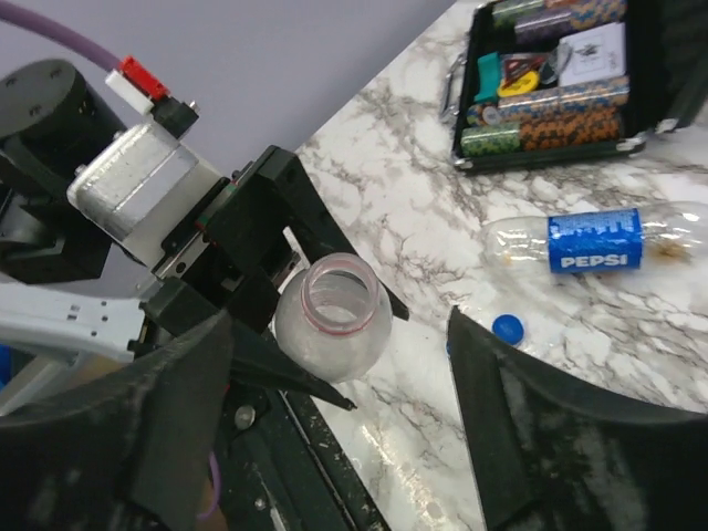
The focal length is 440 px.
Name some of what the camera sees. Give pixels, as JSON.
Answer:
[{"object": "clear Pepsi bottle", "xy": [594, 241]}]

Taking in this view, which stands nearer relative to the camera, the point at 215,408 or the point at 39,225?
the point at 215,408

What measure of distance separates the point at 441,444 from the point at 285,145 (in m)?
0.56

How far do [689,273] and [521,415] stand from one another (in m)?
0.42

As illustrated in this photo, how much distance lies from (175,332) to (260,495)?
363 millimetres

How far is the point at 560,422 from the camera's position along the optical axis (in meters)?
0.07

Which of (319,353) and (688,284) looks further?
(688,284)

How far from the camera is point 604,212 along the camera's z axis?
39.9 centimetres

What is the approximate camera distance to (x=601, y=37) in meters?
0.53

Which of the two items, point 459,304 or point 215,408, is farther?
point 459,304

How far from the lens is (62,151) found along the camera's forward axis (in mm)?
213

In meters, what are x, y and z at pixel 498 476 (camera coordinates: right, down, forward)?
(0.032, 0.048, 0.099)

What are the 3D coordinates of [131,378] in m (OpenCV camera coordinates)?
(-0.048, 0.024, 0.092)

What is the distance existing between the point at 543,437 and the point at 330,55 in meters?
0.75

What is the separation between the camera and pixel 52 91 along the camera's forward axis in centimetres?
20.9

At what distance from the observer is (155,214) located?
202 mm

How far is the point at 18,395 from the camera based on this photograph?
2.455 feet

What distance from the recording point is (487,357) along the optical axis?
10.5 cm
